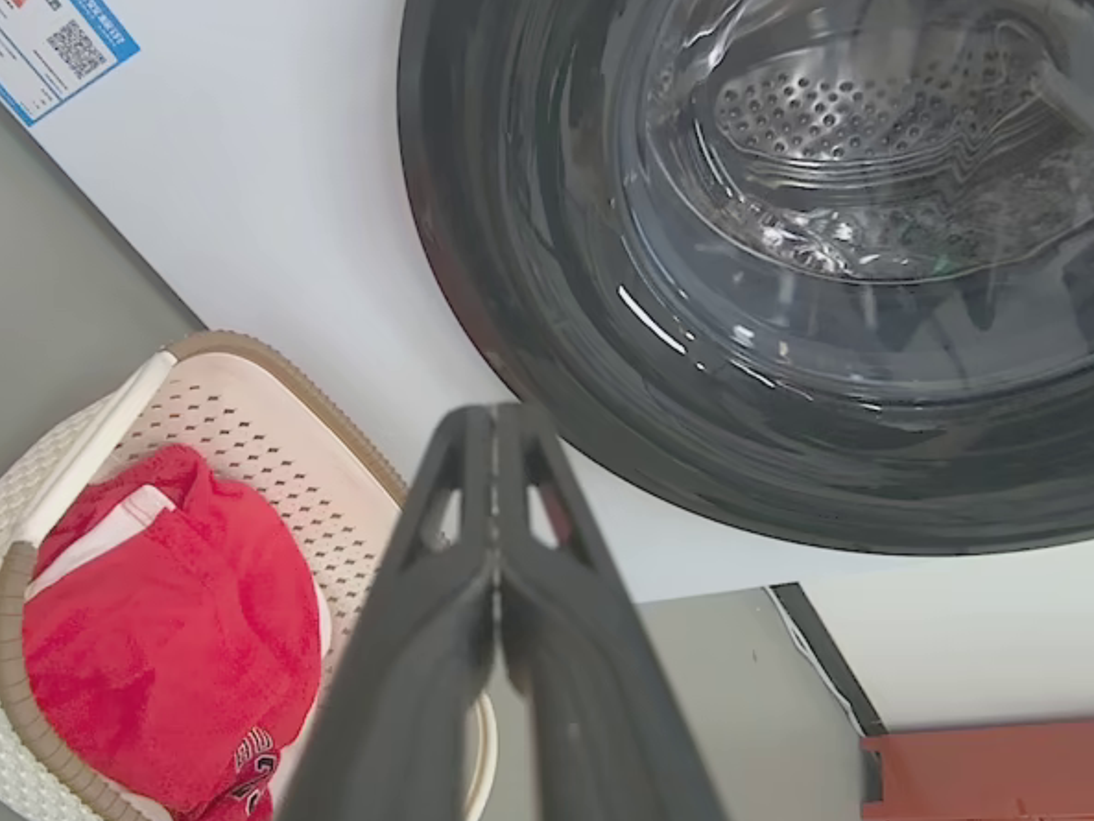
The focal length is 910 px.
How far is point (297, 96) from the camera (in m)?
0.495
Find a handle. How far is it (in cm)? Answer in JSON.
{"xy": [135, 395], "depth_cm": 40.6}
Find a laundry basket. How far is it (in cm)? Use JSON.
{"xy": [218, 395], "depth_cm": 52.4}
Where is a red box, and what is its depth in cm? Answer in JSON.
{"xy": [1046, 816], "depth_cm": 160.2}
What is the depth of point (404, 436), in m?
0.648
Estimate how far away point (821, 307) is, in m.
0.506
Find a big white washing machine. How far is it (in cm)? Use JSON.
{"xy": [930, 78], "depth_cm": 43.1}
